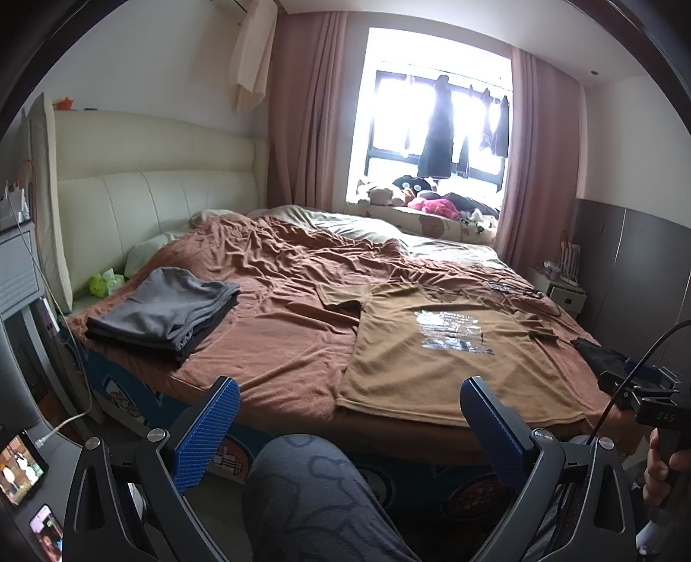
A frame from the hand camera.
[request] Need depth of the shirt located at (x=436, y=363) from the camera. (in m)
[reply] 0.526 m
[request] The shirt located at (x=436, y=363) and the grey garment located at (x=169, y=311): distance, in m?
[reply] 0.551 m
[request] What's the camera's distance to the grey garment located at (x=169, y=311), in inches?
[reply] 17.0 in
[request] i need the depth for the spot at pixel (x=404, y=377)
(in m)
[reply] 0.473 m
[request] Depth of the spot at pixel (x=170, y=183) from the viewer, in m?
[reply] 0.876 m
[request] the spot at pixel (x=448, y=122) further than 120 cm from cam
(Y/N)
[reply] Y
